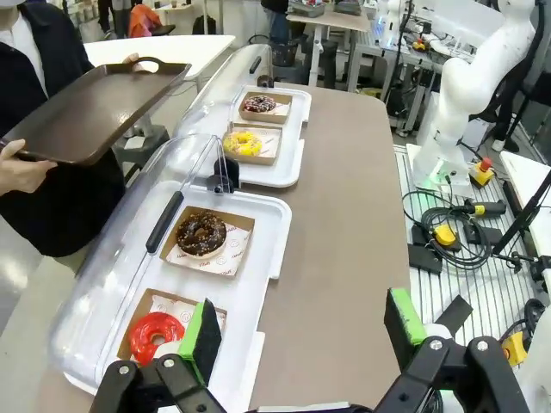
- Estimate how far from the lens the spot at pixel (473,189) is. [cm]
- 93.9 centimeters
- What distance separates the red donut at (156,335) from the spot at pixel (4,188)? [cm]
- 34.2 centimeters
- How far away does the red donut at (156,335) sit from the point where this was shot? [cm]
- 42.4 centimeters
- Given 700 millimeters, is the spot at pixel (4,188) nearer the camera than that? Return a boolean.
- True
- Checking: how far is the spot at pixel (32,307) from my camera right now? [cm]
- 126.9 centimeters
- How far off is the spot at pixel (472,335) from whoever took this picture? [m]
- 0.607 meters
